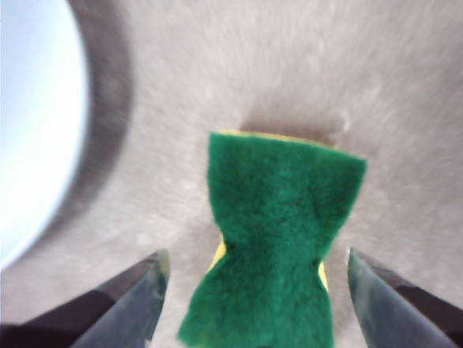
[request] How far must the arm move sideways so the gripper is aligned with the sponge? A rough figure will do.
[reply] 1 centimeter to the right
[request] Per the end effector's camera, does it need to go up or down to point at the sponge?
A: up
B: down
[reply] A: up
